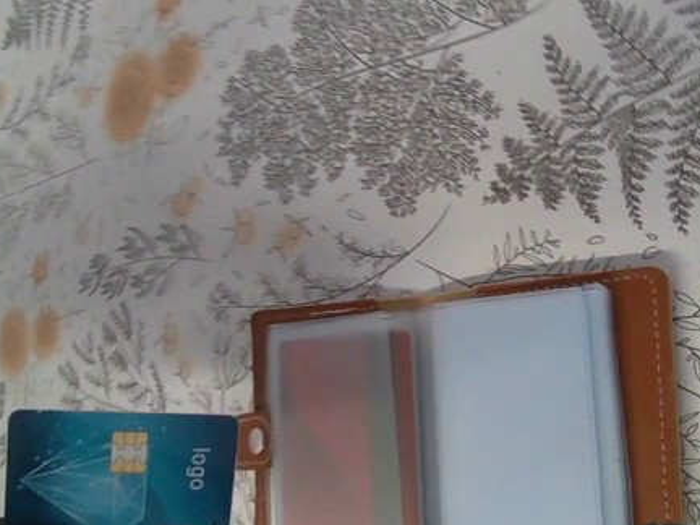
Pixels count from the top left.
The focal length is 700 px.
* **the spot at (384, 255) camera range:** 25.1 cm
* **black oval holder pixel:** No black oval holder in view
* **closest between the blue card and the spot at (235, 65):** The blue card
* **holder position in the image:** (655, 391)
